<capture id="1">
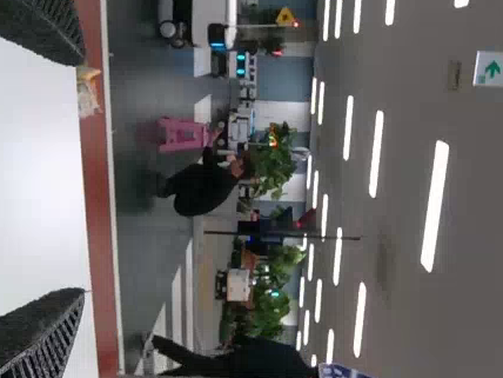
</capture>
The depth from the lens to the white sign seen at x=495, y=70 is 9.7 feet.
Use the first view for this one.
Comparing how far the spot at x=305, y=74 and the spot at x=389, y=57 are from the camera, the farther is the spot at x=305, y=74.
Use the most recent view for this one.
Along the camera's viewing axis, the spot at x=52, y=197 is 1.8 feet out.
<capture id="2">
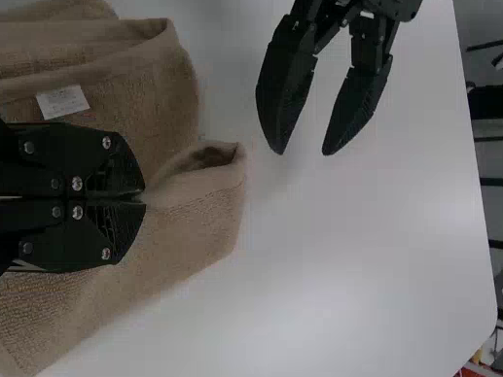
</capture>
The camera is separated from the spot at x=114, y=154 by 0.5 feet.
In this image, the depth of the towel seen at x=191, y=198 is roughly 1.0 feet.
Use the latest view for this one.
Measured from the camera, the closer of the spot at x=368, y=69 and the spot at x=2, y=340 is the spot at x=2, y=340.
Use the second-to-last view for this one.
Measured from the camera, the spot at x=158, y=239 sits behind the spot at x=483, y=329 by 4.7 feet.
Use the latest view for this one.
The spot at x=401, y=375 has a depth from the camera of 1.6 feet.
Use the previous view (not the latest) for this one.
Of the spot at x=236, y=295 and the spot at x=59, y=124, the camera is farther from the spot at x=236, y=295.
